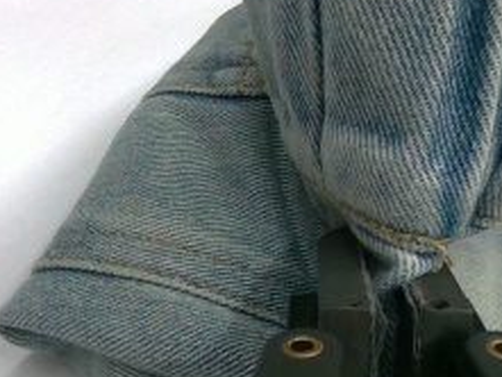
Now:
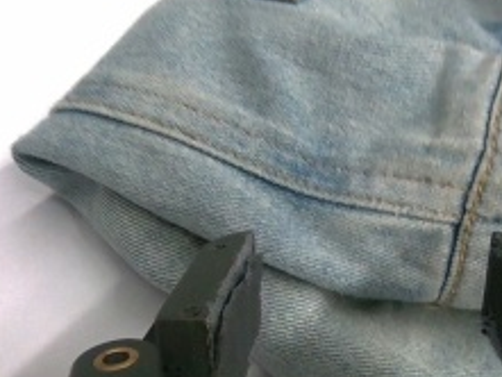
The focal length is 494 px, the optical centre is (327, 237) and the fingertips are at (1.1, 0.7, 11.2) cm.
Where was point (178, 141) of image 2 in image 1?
[180, 291]
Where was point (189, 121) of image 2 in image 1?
[191, 266]
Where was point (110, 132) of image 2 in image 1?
[98, 289]
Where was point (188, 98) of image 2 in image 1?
[186, 240]
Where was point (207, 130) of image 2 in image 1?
[213, 275]
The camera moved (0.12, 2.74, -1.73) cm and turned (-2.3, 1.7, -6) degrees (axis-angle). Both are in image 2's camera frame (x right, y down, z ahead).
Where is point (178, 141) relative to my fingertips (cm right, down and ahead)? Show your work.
In image 1: (180, 291)
Lens distortion: small
Corrected for the turn = (180, 291) rotated by (2.3, -1.7, 6) degrees = (161, 255)
Shift in y = 255 - 141 = 114 px
Pixels from centre = 255 - 237 = 18 px
Depth = (focal length * move down - pixels from centre * move ahead) / shift = (494 * 2.74 - 18 * (-1.73)) / 114 = (1353.56 - (-31.14)) / 114 = 1384.7 / 114 = 12.1 cm
Right of the camera = (x - centre x) * depth / focal length = (178 - 327) * 12.1 / 494 = -3.6 cm
Down from the camera = (y - centre y) * depth / focal length = (141 - 237) * 12.1 / 494 = -2.4 cm
Offset = (right, down, depth) - fingertips = (-3.6, -2.4, 12.1) - (1.1, 0.7, 11.2) = (-4.7, -3.1, 0.9) cm
Between the fingers? no
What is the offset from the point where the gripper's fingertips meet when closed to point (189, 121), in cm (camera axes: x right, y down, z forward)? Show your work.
In image 1: (191, 266)
Lens distortion: small
Corrected for the turn = (191, 266) rotated by (2.3, -1.7, 6) degrees = (174, 231)
Shift in y = 231 - 121 = 110 px
Pixels from centre = 231 - 237 = -6 px
Depth = (focal length * move down - pixels from centre * move ahead) / shift = (494 * 2.74 - (-6) * (-1.73)) / 110 = (1353.56 - 10.38) / 110 = 1343.18 / 110 = 12.2 cm
Right of the camera = (x - centre x) * depth / focal length = (189 - 327) * 12.2 / 494 = -3.4 cm
Down from the camera = (y - centre y) * depth / focal length = (121 - 237) * 12.2 / 494 = -2.9 cm
Offset = (right, down, depth) - fingertips = (-3.4, -2.9, 12.2) - (1.1, 0.7, 11.2) = (-4.5, -3.6, 1.0) cm
Between the fingers? no
